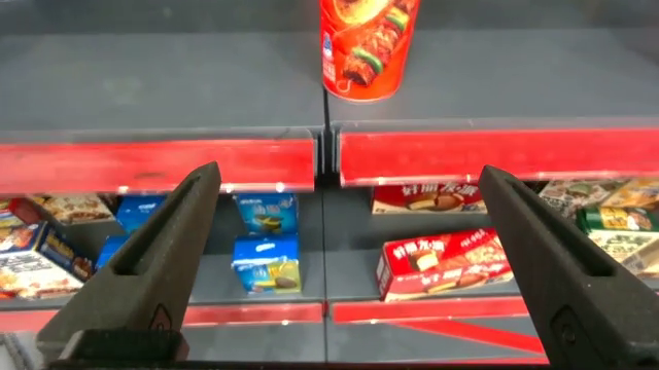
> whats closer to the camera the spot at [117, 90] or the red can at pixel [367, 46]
red can at pixel [367, 46]
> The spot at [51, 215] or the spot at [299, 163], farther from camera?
spot at [51, 215]
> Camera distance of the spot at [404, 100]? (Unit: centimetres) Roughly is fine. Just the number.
27
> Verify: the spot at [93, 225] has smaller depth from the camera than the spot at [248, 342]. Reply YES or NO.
YES
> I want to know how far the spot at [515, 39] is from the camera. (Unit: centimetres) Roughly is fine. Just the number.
32
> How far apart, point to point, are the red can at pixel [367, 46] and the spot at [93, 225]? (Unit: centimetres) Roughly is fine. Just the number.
68
